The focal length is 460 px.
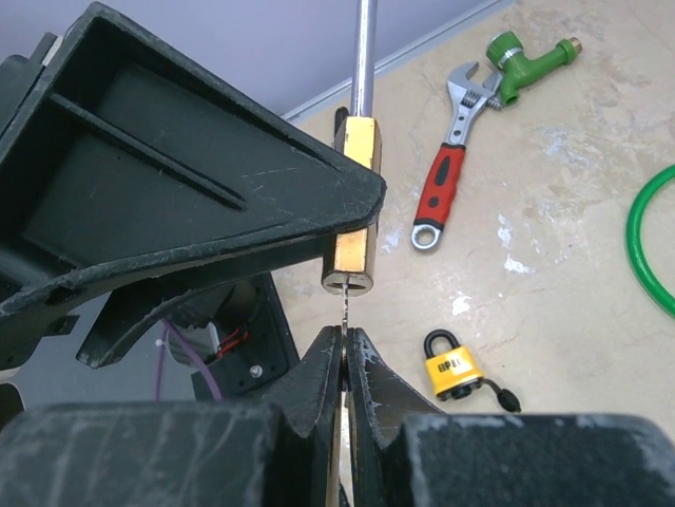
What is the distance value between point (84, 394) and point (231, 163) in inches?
22.64

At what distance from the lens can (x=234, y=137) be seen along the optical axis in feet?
0.386

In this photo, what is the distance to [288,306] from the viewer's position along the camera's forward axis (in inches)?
21.03

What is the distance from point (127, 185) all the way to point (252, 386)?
418 mm

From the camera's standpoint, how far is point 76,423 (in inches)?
1.29

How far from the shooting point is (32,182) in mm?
108

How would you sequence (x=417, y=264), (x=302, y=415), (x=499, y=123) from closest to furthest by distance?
(x=302, y=415) < (x=417, y=264) < (x=499, y=123)

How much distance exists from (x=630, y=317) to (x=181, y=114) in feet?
1.424

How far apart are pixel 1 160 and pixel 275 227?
2.38 inches

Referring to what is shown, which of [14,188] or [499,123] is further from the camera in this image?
[499,123]

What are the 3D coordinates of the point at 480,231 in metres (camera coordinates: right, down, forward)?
(0.154, -0.023, 0.489)

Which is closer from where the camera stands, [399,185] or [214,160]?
[214,160]

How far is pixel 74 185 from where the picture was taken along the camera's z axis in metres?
0.114

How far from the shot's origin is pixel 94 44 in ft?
0.350

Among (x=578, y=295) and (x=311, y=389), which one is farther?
(x=578, y=295)

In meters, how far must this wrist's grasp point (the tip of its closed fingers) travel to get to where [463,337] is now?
0.333

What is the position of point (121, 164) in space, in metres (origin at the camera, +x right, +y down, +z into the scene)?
(-0.054, -0.022, 0.115)

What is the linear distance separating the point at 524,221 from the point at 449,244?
81 mm

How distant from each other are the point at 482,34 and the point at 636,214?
313mm

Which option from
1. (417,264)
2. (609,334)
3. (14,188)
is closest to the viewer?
(14,188)

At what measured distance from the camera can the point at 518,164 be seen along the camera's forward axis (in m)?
0.505

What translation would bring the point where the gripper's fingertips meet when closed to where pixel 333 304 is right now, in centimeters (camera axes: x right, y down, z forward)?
(-0.6, 2.9, 36.8)

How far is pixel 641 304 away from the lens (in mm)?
409

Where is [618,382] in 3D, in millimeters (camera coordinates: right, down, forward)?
(248, 114, 391)

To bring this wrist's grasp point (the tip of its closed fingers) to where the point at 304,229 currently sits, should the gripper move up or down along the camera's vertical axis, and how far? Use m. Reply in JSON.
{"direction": "up", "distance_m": 0.034}

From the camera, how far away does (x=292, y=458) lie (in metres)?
0.042

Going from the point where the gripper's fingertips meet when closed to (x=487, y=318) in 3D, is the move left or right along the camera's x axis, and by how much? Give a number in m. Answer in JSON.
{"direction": "right", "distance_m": 0.148}
